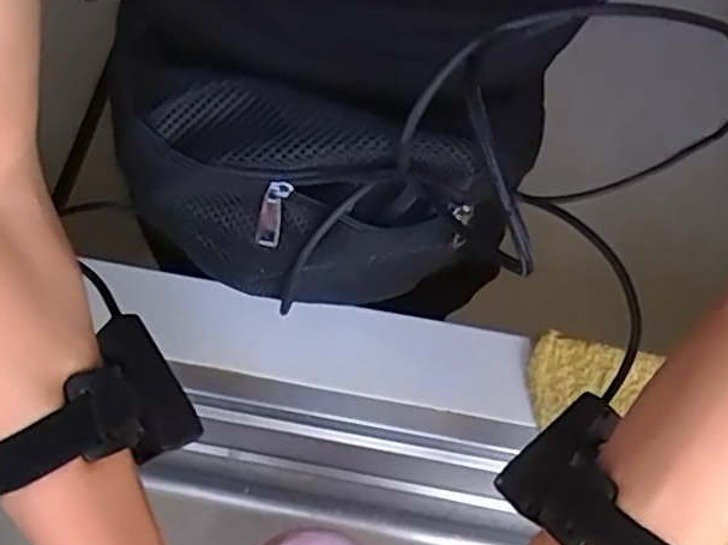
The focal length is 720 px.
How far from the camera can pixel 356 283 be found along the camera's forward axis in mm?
431

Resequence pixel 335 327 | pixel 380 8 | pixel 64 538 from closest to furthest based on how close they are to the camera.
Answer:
pixel 64 538 < pixel 380 8 < pixel 335 327

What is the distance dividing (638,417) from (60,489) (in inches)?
9.40

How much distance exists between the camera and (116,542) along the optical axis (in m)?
0.283

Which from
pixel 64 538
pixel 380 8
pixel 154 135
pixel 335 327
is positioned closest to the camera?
pixel 64 538

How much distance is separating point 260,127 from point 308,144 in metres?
0.026

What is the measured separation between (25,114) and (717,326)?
28.7cm

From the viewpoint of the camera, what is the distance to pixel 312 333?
1.663 feet

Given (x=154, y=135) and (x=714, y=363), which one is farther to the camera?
(x=154, y=135)

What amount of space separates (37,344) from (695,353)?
0.264 metres

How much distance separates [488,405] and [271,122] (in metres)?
0.253

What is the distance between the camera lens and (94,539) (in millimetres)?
279

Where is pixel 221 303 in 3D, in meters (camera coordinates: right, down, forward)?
(-0.098, 0.021, 0.491)

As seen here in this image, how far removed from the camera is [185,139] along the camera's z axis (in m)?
0.358

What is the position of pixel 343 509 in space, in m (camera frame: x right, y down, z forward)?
(-0.018, 0.206, 0.622)

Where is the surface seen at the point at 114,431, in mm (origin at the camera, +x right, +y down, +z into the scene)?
(-103, 66, 293)

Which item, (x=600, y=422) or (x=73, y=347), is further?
(x=600, y=422)

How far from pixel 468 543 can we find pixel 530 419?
8.15 inches

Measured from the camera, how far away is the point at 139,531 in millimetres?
291

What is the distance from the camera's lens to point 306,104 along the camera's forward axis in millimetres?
354

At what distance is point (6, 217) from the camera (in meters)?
0.280

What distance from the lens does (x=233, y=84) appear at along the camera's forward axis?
1.177ft

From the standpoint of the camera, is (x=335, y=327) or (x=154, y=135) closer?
(x=154, y=135)
